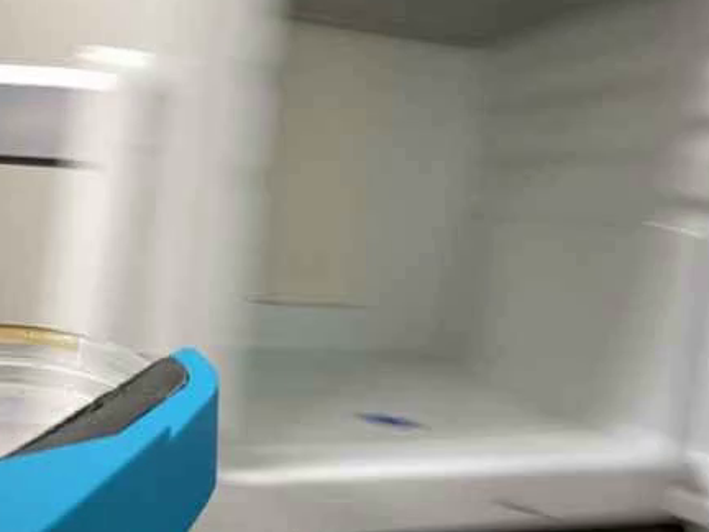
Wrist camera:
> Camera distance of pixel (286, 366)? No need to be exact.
55 cm.
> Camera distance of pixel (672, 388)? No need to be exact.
45 cm.
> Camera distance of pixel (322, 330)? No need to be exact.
62 cm.
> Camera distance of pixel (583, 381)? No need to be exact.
51 cm.
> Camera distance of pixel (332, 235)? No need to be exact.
61 cm.
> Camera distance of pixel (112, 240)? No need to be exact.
36 cm.
